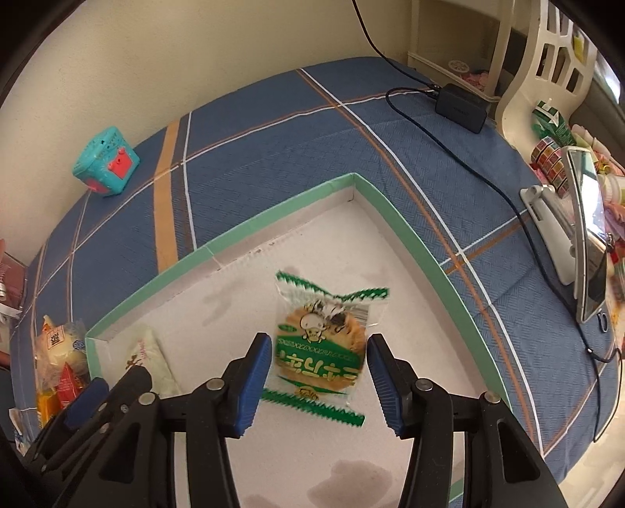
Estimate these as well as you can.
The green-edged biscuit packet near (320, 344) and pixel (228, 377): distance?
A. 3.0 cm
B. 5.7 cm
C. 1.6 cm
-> B
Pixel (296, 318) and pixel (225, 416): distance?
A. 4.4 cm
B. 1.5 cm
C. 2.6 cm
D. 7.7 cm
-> D
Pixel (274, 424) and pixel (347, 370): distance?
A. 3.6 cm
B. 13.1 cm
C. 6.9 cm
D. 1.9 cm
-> C
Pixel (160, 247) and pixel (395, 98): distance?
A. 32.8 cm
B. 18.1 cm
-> A
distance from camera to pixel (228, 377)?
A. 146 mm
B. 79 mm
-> B
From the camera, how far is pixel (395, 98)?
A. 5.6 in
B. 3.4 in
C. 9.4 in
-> C
